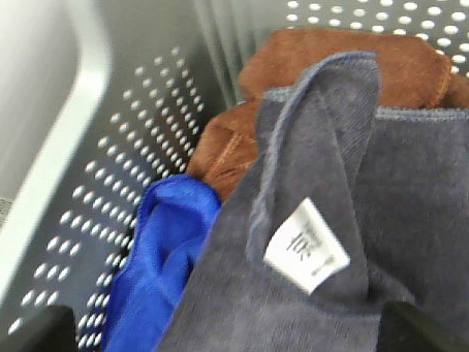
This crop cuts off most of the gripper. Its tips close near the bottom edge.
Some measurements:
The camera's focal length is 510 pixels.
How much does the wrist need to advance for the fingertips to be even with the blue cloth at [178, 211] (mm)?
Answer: 142 mm
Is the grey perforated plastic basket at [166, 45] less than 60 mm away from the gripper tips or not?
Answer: no
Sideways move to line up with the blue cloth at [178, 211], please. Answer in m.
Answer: left: 0.022 m
